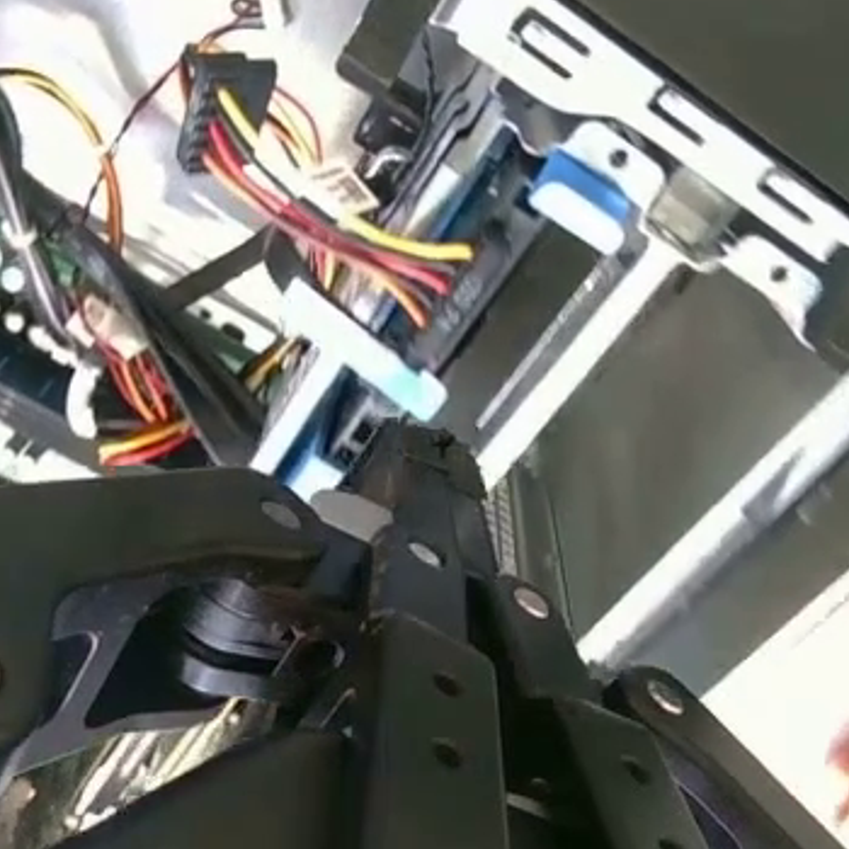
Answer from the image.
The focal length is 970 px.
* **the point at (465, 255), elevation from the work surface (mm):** 160
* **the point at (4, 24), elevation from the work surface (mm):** 0
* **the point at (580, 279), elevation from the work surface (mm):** 154
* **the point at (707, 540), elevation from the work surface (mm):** 168
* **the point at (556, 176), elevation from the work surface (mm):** 162
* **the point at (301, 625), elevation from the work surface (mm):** 243
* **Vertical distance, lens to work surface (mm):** 331
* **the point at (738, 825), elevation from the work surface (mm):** 258
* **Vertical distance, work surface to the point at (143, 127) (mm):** 0
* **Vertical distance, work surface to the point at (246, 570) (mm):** 242
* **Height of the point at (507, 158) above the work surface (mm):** 147
